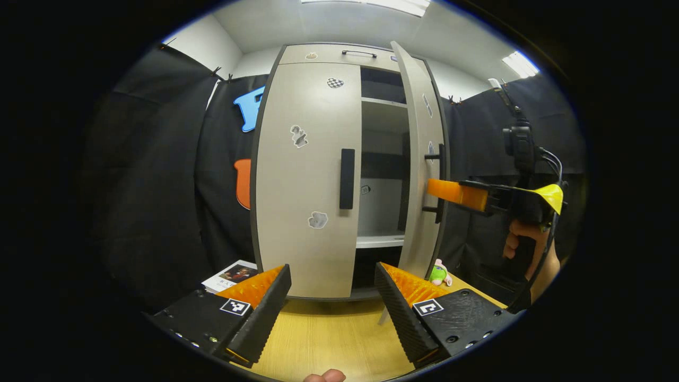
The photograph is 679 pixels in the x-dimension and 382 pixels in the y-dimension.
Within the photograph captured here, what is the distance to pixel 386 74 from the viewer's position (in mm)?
403

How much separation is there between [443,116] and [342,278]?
606 millimetres

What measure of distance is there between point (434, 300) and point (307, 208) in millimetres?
349

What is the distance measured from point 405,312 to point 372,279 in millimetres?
614

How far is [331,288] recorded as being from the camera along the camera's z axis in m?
0.43

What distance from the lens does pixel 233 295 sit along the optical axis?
2.95 inches

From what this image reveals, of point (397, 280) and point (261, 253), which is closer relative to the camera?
point (397, 280)

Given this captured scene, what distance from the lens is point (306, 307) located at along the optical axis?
477 mm

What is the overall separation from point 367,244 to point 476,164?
107.8 cm

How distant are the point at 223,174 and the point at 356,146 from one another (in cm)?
72.4

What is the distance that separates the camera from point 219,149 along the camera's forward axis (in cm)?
71.5

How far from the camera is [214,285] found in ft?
1.23

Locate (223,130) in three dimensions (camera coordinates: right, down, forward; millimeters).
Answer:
(-629, -390, 715)

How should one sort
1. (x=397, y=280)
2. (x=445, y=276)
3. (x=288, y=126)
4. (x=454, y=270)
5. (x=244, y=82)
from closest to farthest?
(x=397, y=280)
(x=288, y=126)
(x=445, y=276)
(x=244, y=82)
(x=454, y=270)

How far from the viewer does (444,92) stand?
906 millimetres

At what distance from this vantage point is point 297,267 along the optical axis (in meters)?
0.41

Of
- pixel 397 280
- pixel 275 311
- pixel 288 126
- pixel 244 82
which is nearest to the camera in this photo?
pixel 275 311

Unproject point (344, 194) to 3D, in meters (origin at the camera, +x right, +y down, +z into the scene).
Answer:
(0.014, 0.004, 0.363)

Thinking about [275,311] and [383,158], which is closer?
[275,311]

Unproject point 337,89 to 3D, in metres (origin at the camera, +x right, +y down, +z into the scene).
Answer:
(-0.002, -0.309, 0.367)

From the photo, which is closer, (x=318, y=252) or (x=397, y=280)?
(x=397, y=280)

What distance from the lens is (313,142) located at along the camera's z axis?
1.231 feet

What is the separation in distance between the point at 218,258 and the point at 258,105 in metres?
1.02
